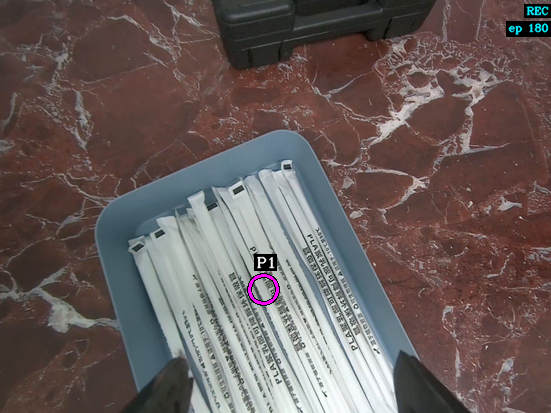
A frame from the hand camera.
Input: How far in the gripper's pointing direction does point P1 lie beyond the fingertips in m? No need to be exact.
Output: approximately 0.12 m
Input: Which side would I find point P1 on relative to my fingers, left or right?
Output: left
